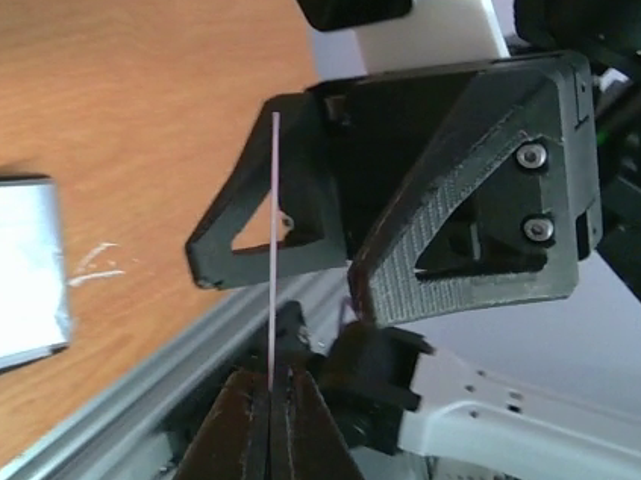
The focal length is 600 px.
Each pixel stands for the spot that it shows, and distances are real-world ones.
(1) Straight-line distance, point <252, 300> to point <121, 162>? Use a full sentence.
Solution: Taking depth into account, point <252, 300> and point <121, 162> are 7.5 in apart.
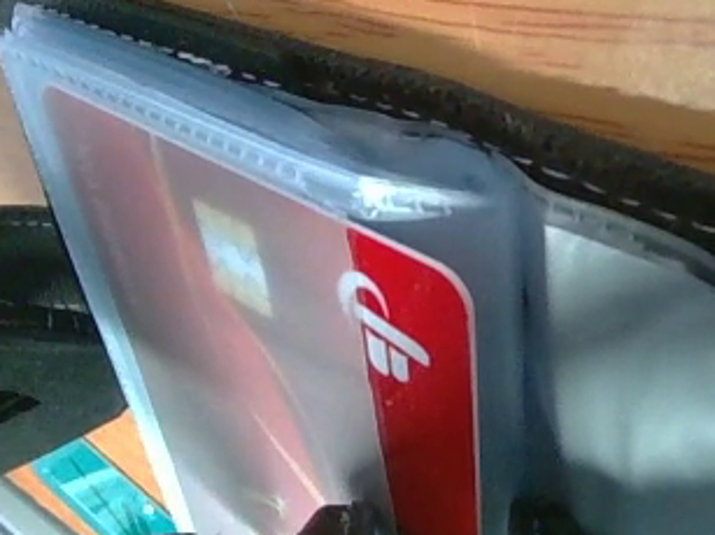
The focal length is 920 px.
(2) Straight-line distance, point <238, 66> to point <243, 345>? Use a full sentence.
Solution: Taking depth into account, point <238, 66> and point <243, 345> are 1.1 in apart.
